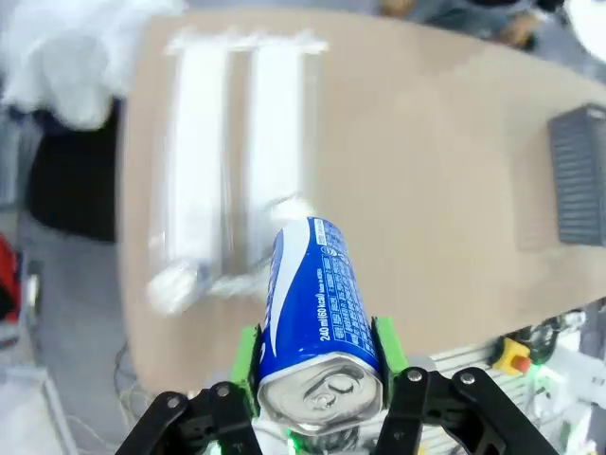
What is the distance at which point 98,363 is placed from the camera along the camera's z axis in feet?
4.104

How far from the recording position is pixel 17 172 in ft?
3.634

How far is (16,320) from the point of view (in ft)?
3.368

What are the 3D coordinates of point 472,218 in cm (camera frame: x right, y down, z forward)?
(29.5, -2.5, 55.1)

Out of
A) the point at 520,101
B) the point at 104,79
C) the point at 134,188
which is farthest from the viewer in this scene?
the point at 104,79

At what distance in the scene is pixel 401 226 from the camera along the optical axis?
1.732ft

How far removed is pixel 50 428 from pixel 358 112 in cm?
180.1

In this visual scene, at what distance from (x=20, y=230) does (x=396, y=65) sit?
1.638 metres

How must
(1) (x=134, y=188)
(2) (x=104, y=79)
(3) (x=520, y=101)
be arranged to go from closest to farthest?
(1) (x=134, y=188), (3) (x=520, y=101), (2) (x=104, y=79)

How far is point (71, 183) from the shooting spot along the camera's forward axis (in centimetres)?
87.3

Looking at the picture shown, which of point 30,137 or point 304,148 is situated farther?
point 30,137

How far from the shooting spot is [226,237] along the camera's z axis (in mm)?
481

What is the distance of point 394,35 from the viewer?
0.529 m

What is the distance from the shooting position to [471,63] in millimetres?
556

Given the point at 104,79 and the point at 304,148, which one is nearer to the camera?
the point at 304,148

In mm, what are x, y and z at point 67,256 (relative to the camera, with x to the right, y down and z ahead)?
(-1021, 101, 1247)

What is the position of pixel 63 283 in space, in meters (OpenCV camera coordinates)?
(-1.047, 0.221, 1.239)

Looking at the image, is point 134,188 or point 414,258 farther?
point 414,258

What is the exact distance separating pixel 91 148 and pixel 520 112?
1126mm

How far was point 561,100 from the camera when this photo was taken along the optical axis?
1.977 ft

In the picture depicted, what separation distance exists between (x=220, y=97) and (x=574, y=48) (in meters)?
2.240

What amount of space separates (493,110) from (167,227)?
613 millimetres

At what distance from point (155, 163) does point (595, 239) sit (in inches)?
31.13
